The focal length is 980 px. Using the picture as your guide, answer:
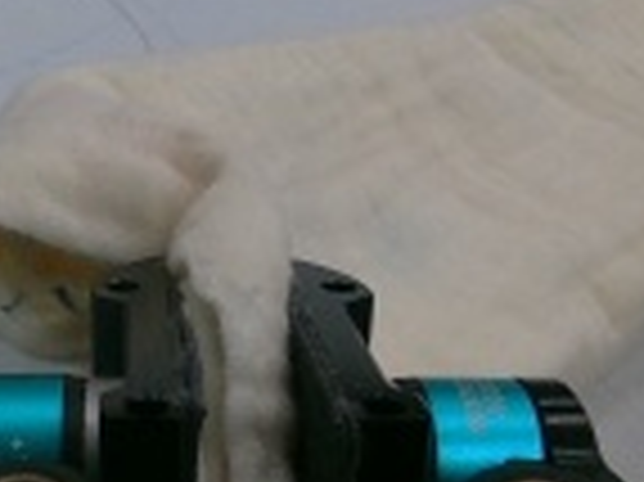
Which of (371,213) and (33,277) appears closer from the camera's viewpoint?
(33,277)

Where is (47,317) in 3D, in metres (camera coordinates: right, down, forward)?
(-0.034, 0.009, 0.116)

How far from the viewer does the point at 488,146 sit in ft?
0.588

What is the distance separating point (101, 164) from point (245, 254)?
0.022m

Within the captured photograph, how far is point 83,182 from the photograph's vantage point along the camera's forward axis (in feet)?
0.350

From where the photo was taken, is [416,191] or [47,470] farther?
[416,191]

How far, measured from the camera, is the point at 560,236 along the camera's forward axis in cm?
16.0

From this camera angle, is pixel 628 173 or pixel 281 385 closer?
pixel 281 385

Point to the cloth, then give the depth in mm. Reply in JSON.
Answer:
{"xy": [619, 137], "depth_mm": 191}

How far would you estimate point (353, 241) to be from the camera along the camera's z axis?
15.1 centimetres

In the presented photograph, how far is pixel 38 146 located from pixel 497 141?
97mm

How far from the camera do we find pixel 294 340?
0.093 meters

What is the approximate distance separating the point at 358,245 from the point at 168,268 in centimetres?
5.5

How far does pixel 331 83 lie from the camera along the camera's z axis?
173mm

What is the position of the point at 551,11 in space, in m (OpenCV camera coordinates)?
(0.045, -0.046, 0.213)

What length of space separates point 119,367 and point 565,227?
0.300ft

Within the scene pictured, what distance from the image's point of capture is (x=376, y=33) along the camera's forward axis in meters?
0.186

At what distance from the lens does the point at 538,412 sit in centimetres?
8.7
